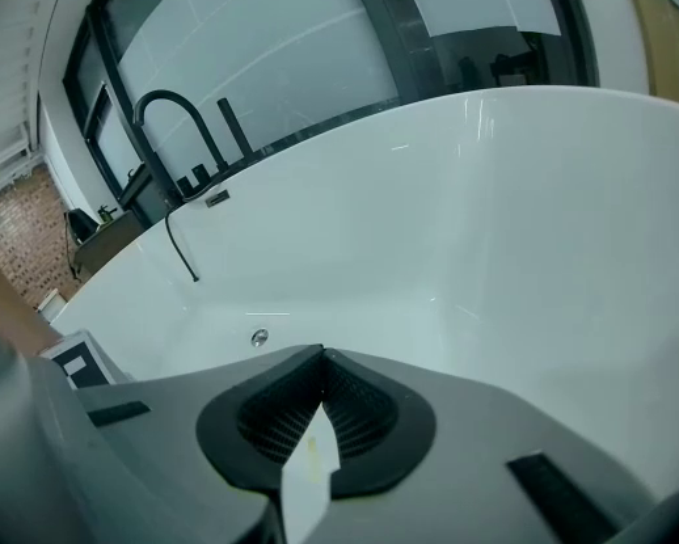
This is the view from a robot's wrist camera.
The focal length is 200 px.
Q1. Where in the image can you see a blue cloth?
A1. not visible

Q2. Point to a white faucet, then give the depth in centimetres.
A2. no white faucet in this image

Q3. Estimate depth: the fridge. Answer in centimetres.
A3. not visible

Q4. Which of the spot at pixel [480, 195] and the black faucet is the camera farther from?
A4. black faucet

